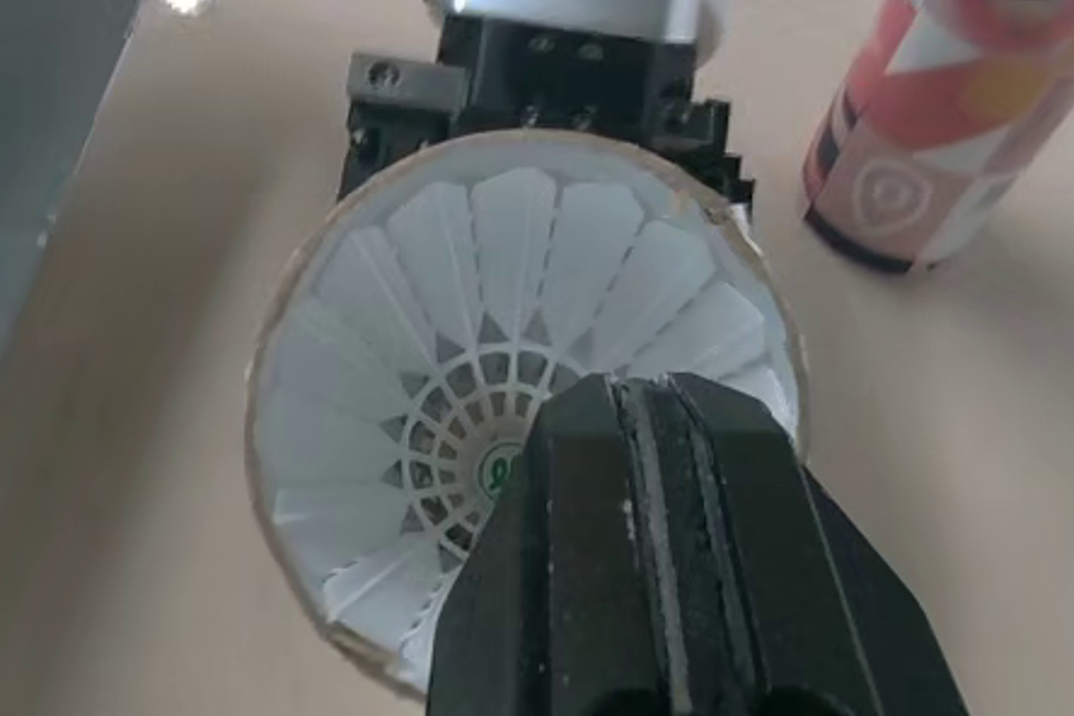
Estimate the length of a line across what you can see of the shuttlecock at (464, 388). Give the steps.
Real span ~ 7.5 cm
Edges: (264, 534), (714, 208)
Span in the image = sqrt((714 - 264)**2 + (534 - 208)**2) = 556 px
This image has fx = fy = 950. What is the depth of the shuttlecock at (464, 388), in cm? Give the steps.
Distance from the camera = focal length * real span / span in the image = 950 * 7.5 / 556 = 12.8 cm
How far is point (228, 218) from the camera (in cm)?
28.9
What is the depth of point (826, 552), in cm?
6.6
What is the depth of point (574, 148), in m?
0.127
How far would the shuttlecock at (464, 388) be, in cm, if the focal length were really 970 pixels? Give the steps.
Distance from the camera = focal length * real span / span in the image = 970 * 7.5 / 556 = 13.1 cm
